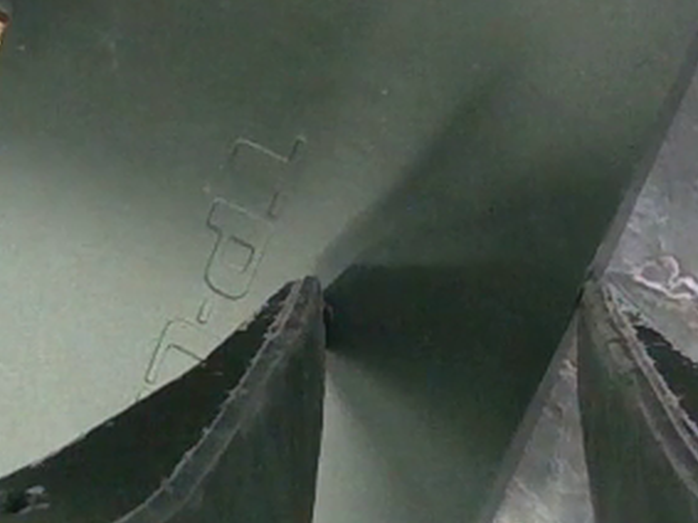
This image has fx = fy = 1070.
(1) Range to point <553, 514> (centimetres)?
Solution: Approximately 17.2 cm.
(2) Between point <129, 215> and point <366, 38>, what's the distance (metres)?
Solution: Approximately 0.046 m.
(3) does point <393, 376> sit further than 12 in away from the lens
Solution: No.
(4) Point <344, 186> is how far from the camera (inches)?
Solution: Approximately 5.9 in.
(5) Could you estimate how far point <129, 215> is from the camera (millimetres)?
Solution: Approximately 165 mm.
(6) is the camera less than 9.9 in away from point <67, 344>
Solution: Yes.
